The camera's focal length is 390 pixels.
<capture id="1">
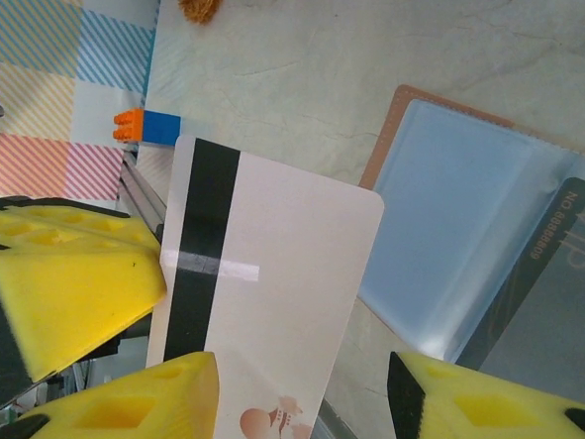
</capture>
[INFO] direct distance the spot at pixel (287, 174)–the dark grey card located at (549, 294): 10.1 centimeters.
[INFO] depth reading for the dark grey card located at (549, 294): 12.7 centimeters.
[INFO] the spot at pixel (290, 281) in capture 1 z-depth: 9.5 centimeters.
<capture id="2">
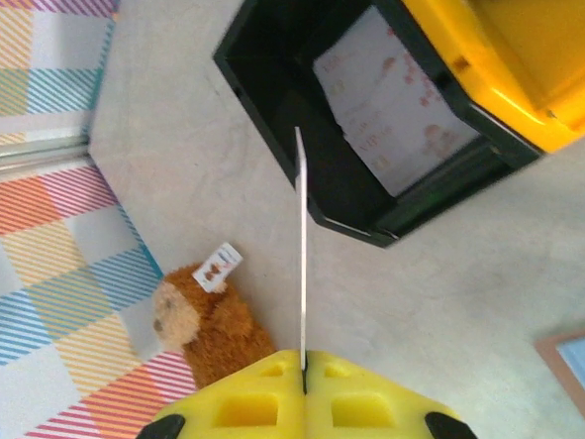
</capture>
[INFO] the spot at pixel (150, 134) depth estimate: 50.8 centimeters.
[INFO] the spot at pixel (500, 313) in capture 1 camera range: 14.0 centimeters.
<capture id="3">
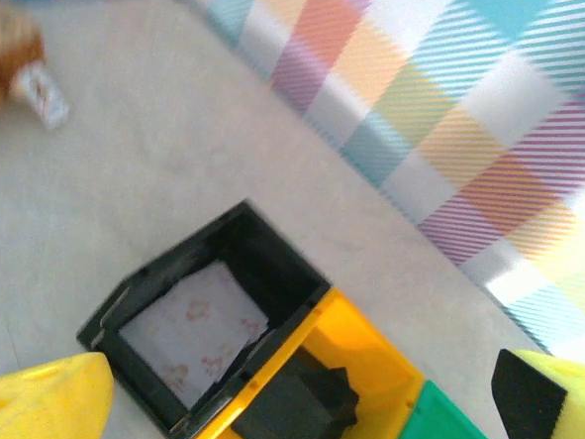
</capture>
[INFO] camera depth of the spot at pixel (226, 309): 38.7 centimeters.
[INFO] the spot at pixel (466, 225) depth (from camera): 56.4 centimeters.
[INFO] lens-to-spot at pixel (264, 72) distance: 67.4 centimeters.
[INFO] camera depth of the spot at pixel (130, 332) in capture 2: 58.2 centimeters.
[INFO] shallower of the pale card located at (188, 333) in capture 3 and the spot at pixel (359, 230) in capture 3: The pale card located at (188, 333) in capture 3.
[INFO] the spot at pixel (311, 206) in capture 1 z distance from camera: 8.8 centimeters.
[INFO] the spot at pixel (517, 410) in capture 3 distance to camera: 8.3 centimeters.
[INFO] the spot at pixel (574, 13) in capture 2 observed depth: 19.7 centimeters.
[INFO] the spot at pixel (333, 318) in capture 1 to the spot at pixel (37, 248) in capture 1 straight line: 7.7 centimeters.
